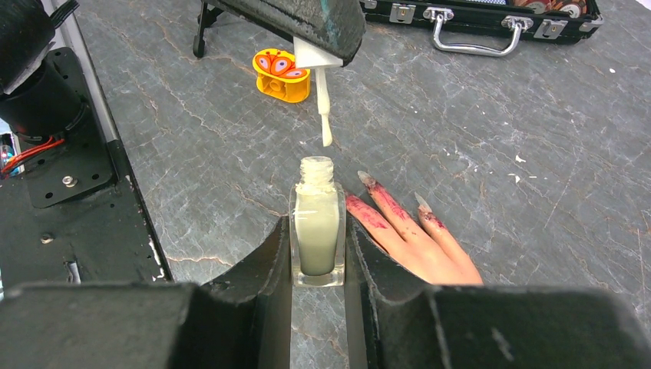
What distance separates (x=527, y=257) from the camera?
0.977 ft

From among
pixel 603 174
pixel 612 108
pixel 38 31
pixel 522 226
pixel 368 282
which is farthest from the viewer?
pixel 612 108

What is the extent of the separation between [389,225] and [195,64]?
0.292 metres

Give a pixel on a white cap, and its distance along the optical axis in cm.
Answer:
(313, 56), 10.7 cm

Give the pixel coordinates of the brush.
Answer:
(325, 124)

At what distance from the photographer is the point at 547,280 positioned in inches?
11.38

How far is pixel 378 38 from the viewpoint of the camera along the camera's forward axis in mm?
419

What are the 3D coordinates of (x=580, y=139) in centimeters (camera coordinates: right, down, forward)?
(28.1, -5.0, 36.0)

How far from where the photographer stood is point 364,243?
108 millimetres

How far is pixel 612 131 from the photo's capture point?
36.7cm

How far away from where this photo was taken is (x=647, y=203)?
327 mm

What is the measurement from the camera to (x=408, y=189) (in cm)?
32.4

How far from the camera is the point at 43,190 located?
300 millimetres

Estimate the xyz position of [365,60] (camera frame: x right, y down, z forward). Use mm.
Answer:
(50, -151, 401)

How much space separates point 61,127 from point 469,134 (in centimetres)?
41.2

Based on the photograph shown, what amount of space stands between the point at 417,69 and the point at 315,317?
11.89 inches

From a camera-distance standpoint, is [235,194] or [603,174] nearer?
[235,194]

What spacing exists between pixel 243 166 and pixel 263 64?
0.367 feet

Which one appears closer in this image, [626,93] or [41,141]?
[41,141]
